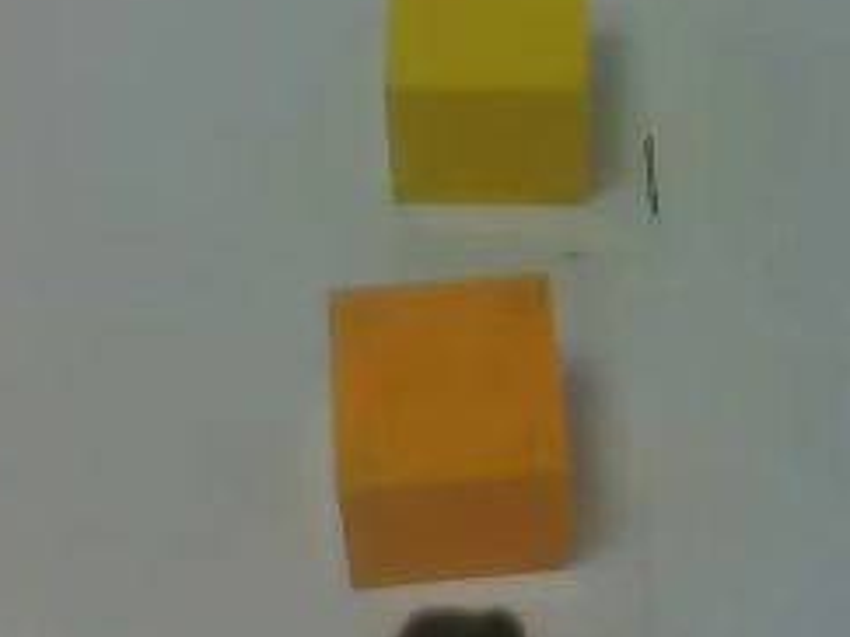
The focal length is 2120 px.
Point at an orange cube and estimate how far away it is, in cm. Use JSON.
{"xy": [449, 428], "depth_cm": 35.8}
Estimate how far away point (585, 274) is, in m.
0.416
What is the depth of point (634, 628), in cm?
37.1
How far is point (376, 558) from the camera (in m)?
0.367
